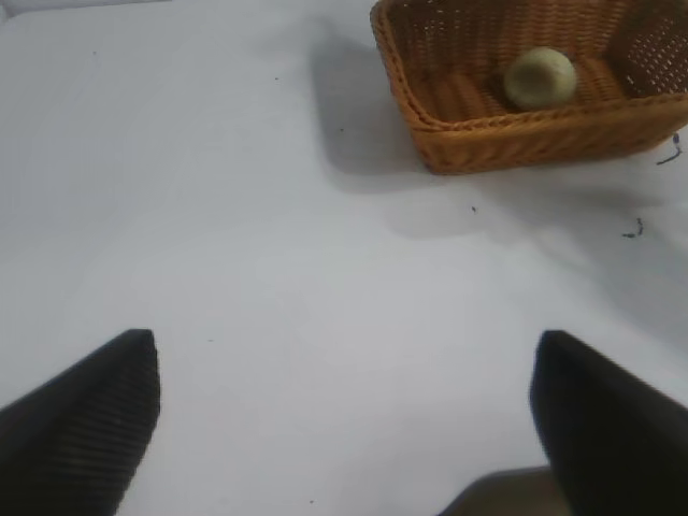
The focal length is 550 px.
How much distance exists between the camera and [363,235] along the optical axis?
1.358 ft

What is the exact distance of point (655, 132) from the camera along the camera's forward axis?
42.7 cm

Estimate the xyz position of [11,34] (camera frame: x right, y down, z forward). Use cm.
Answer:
(-34.6, -21.3, 57.2)

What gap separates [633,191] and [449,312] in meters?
0.189

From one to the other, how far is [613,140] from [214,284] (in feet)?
1.040

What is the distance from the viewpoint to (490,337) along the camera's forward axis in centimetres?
36.3

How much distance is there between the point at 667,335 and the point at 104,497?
36.4 cm

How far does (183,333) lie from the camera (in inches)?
14.52

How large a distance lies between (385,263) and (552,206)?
0.457 feet

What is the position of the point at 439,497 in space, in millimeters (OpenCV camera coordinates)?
(48, 139, 306)

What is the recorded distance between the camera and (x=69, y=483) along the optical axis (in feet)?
0.288

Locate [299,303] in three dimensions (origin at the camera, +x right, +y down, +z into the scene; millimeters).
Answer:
(-35, 41, 380)

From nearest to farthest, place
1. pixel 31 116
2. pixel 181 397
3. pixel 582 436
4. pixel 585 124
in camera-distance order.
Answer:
pixel 582 436 → pixel 181 397 → pixel 585 124 → pixel 31 116

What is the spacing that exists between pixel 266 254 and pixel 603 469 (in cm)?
32.8

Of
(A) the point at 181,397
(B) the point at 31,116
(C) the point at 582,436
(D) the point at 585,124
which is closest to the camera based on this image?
(C) the point at 582,436

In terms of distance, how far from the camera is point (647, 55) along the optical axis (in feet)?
1.592

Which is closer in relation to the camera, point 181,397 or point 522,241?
point 181,397

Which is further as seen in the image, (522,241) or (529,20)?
(529,20)

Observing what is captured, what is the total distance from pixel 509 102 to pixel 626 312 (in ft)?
0.676

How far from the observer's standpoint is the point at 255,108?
502 mm

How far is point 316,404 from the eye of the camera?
0.338 meters

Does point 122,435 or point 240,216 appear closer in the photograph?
point 122,435

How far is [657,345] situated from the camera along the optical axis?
1.183ft
